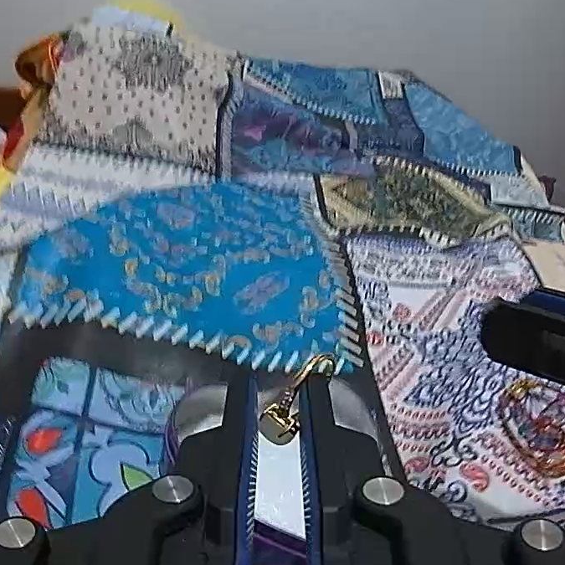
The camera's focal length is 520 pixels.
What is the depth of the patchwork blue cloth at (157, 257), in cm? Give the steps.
Real size ≈ 20.9 cm
Edge pixels: (44, 236), (350, 295)
Apparent size = √((350 - 44)² + (295 - 236)²) = 312 px
Depth = focal length · real size / apparent size = 520 · 20.9 / 312 = 34.8 cm
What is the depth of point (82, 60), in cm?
57.2
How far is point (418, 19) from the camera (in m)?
1.47
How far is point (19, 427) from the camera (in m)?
0.22
